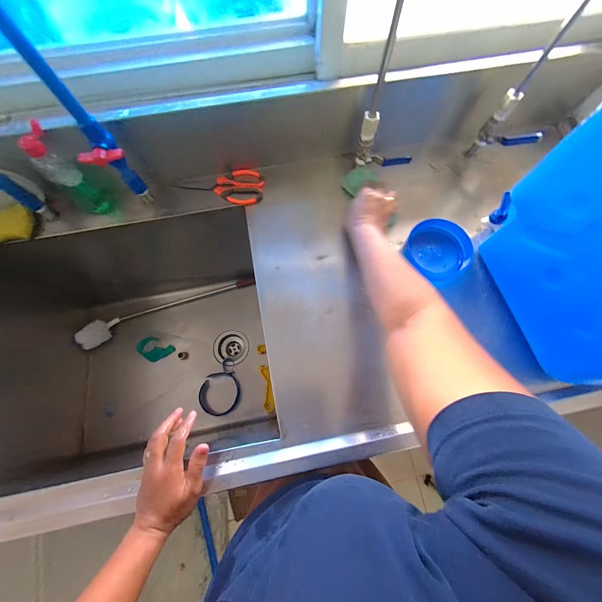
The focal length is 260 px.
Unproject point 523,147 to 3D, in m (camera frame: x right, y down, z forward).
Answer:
(0.500, -0.345, 0.590)

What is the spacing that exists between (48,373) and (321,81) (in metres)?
0.96

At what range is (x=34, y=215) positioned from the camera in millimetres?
529

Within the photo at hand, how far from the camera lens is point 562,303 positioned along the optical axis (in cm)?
37.8

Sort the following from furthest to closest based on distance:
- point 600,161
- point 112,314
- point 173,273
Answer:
point 173,273 → point 112,314 → point 600,161

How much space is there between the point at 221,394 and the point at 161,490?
1.464 ft

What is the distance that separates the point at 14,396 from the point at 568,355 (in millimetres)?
1104

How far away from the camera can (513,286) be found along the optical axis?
445 millimetres

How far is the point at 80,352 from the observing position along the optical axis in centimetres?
79.0

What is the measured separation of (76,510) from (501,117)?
102.1 centimetres

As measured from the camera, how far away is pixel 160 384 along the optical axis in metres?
0.97

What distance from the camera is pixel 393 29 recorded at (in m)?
0.35

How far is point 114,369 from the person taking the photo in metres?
0.87

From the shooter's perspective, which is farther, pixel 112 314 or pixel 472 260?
pixel 112 314

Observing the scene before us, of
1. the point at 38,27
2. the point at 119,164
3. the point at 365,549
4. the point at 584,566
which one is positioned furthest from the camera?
the point at 38,27

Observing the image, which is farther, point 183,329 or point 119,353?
point 183,329

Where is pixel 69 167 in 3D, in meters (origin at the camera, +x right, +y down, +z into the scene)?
(-0.418, -0.241, 0.474)

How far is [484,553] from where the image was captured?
0.14 metres

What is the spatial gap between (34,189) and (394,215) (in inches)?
28.32

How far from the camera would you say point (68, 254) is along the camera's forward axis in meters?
0.75

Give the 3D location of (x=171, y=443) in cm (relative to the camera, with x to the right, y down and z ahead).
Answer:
(-18.3, 20.1, 36.9)

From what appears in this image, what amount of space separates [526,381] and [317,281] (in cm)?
41.6
